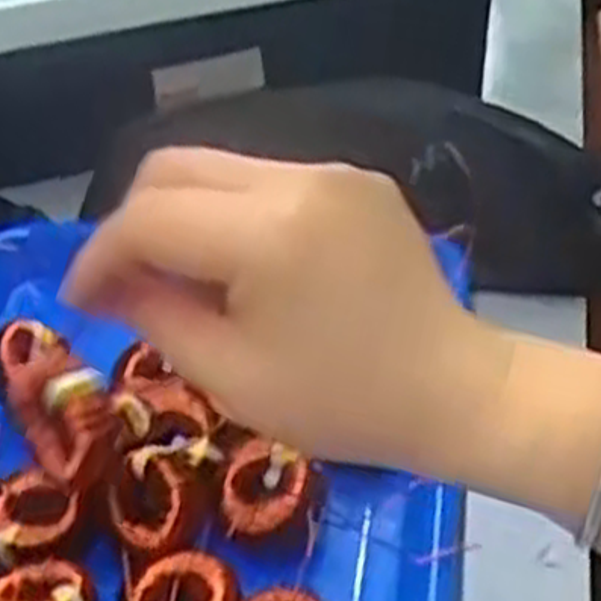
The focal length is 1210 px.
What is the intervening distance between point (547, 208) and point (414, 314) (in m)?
0.28

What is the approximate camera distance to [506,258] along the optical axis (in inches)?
23.07

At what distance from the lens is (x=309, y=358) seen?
1.002 feet

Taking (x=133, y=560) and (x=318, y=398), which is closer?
(x=318, y=398)

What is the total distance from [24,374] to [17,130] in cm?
35.9

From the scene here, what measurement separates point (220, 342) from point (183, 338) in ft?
0.04

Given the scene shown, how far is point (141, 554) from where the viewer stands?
0.44m

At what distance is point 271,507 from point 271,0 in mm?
384

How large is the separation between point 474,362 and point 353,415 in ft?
0.11

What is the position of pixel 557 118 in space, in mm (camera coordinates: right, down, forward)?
(154, -109, 738)

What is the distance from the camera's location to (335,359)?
0.30m

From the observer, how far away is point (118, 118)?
71.2cm

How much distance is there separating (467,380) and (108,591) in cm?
19.0

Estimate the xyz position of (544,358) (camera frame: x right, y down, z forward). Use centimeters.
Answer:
(6.4, 1.5, 32.1)

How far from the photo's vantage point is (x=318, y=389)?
12.16 inches

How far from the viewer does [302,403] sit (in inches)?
12.27

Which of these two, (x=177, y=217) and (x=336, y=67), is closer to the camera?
(x=177, y=217)

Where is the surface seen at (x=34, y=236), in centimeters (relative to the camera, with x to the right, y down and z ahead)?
(-13.6, -3.2, 61.2)

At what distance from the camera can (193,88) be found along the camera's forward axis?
0.69 meters

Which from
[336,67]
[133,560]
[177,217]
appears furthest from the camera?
[336,67]

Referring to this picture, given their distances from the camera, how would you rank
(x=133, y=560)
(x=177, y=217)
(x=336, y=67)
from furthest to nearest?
(x=336, y=67), (x=133, y=560), (x=177, y=217)

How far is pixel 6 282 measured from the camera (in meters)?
0.62
